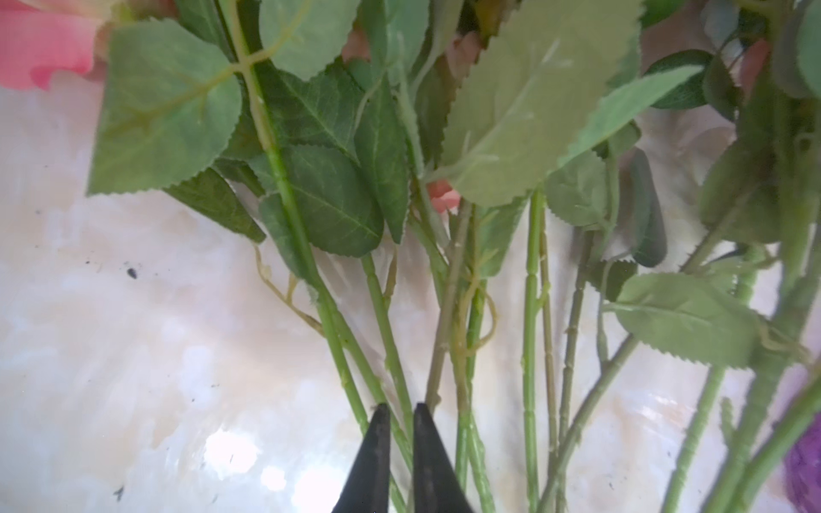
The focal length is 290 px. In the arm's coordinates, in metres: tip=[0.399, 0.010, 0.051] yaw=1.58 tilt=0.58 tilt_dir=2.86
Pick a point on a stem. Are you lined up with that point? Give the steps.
Stem: pixel (386, 328)
Going straight down, the gripper lands at: (386, 379)
Gap right in the image ≈ -0.001 m
Gap up in the image ≈ 0.023 m
Image right, in the arm's axes = (cos(yaw), sin(yaw)) = (cos(1.58), sin(1.58)) = (-0.009, 1.000)
Image up, in the arm's axes = (-sin(yaw), cos(yaw)) = (-1.000, -0.009)
Move = gap right · image right + gap up · image up = -0.001 · (-0.009, 1.000) + 0.023 · (-1.000, -0.009) = (-0.023, -0.001) m
Goal = tip + move = (0.399, 0.010) + (-0.023, -0.001) = (0.376, 0.009) m
Distance to move = √((-0.023)² + (-0.001)²) = 0.023 m
Lined up (within 0.02 m)? 0.023 ≥ 0.02, so no
